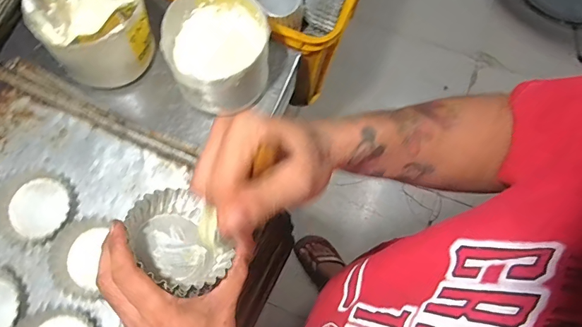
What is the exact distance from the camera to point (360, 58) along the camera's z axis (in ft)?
5.812

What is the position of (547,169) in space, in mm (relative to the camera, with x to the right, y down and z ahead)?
(206, 5, 347)

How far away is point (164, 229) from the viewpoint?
38.0 centimetres

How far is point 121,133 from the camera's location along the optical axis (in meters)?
0.546

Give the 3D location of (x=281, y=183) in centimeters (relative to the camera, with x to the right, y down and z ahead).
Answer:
(-0.7, 1.3, 25.5)

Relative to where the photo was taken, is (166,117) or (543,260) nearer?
(543,260)

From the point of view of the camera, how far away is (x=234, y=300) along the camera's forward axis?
35.5cm

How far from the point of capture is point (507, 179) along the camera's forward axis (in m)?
0.387

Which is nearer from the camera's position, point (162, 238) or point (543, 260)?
point (543, 260)

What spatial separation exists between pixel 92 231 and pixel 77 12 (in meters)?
0.406

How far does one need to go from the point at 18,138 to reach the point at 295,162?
0.472 m

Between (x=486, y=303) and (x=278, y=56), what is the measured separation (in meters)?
0.599

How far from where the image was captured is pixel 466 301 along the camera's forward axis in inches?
12.18

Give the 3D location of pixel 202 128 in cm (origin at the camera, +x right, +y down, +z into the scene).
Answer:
(-16.3, -6.2, 73.6)

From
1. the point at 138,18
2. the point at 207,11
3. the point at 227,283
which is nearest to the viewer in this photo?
the point at 227,283

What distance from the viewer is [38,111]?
0.552 metres

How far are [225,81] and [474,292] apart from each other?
0.454 m

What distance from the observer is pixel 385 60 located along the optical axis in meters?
1.746

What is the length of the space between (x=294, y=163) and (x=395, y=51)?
5.201 ft

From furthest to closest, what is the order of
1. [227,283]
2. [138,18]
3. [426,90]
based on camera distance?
[426,90], [138,18], [227,283]

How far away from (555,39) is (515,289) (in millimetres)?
1859

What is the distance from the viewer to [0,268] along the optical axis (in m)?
0.487

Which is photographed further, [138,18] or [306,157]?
[138,18]
